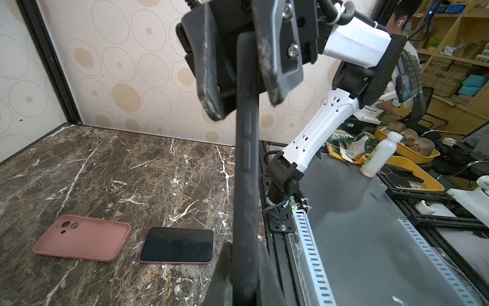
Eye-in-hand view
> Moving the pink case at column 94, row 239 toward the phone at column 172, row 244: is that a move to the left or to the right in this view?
right
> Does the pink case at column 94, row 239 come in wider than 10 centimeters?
nope
